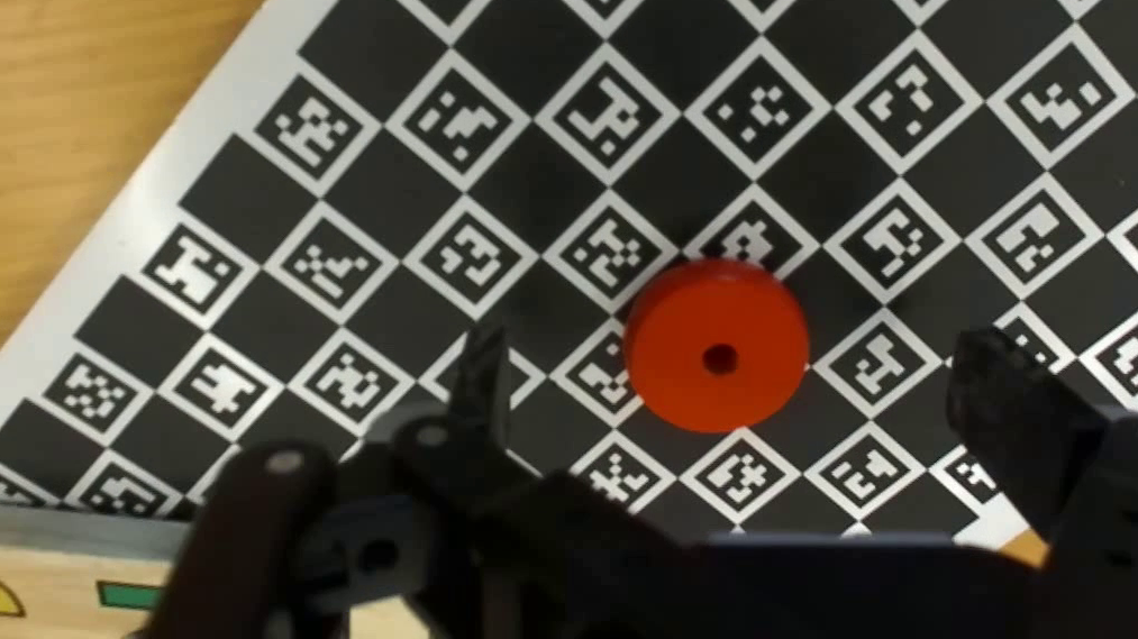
Operator: In photo terms, if a rope tied to the wooden block seen at column 21, row 573 is pulled leftwards, does the wooden block seen at column 21, row 573 move toward the centre or away from the centre?
Robot: away from the centre
Operator: Suppose each object is pasted where the other one was. Is the wooden block seen at column 21, row 573 now to the left or right of the orange token seen at column 716, row 334?
Robot: right
Operator: Would the part of the black-and-white marker checkerboard seen at column 881, row 62 survive a crop that discards the left half of the image?
Robot: yes
